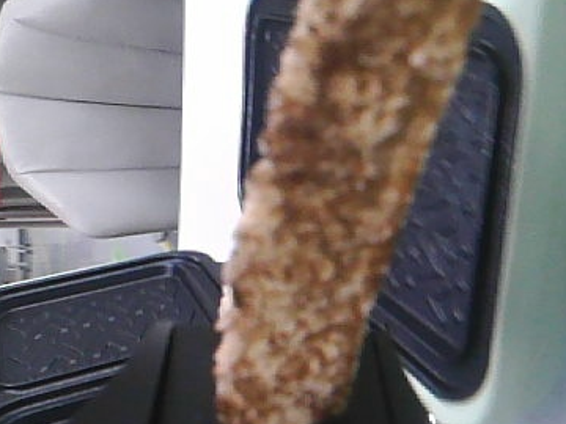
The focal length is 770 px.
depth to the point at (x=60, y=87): 146.5 cm.
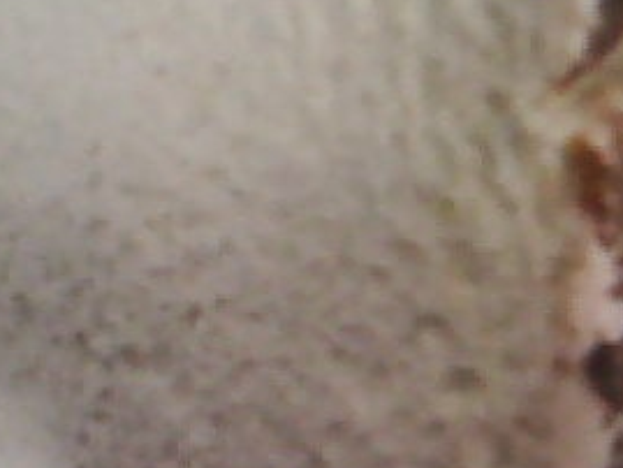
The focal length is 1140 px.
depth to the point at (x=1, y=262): 13.0 cm.
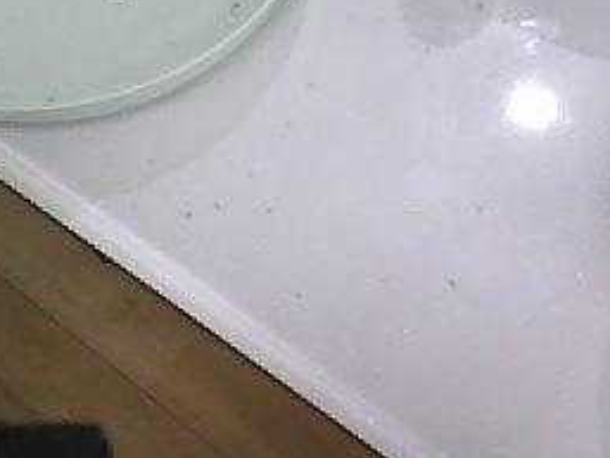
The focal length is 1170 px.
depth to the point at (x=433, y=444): 32.9 cm.
